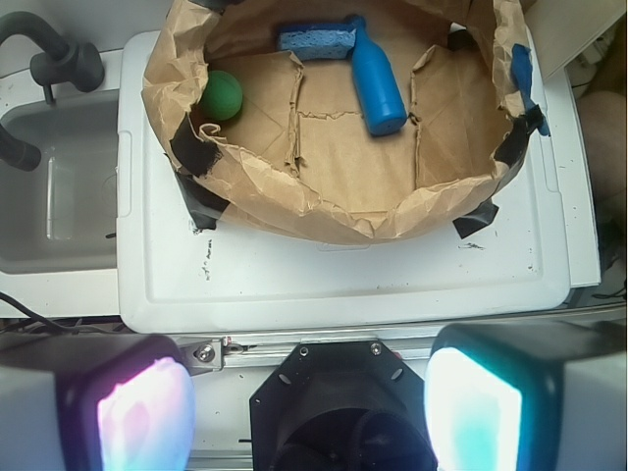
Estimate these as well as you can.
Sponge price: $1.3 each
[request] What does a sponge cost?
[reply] $1.3
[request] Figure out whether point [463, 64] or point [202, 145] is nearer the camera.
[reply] point [202, 145]
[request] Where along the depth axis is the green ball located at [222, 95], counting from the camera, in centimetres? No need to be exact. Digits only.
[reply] 26
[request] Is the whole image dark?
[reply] No, it's brightly lit
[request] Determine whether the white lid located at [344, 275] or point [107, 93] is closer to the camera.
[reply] white lid located at [344, 275]
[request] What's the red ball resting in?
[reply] The ball is green; it's in a brown paper bag
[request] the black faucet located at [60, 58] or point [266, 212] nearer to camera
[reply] point [266, 212]
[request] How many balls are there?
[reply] One
